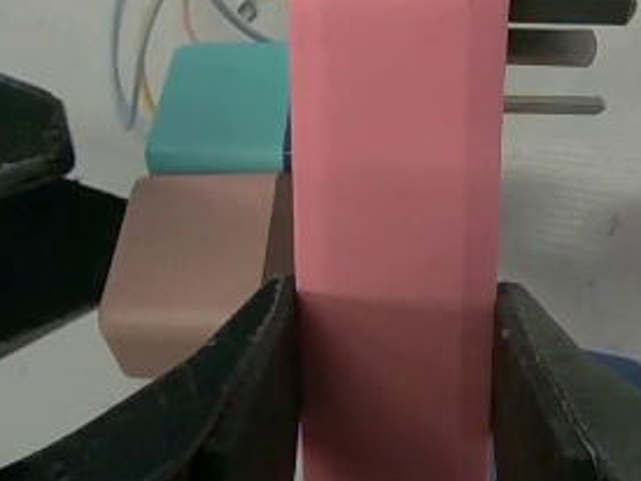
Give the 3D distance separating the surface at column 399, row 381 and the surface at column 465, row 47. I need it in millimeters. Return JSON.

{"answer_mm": 50}

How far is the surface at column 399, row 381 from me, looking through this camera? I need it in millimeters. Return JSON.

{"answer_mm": 137}

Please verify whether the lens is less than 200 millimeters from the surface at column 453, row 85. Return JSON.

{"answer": true}

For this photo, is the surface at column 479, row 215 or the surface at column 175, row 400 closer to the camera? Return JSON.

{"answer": "surface at column 175, row 400"}

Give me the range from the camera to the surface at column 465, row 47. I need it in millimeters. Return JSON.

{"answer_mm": 119}

